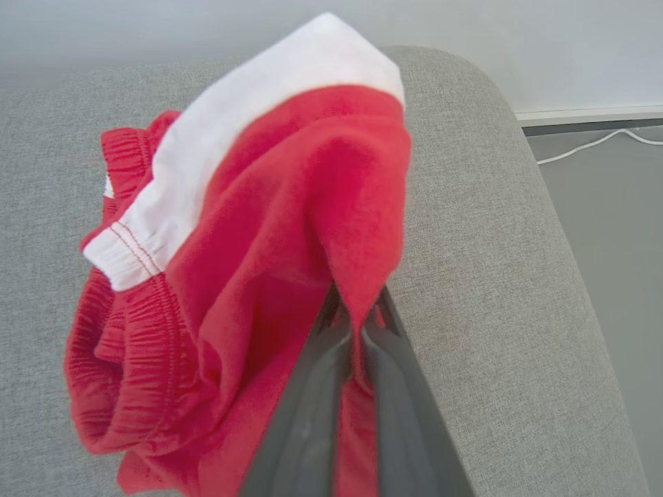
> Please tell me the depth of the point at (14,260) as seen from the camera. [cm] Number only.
17.6
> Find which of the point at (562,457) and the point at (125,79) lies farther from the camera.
point at (125,79)
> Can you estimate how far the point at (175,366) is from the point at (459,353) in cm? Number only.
13.8
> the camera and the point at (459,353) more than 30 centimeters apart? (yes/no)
no
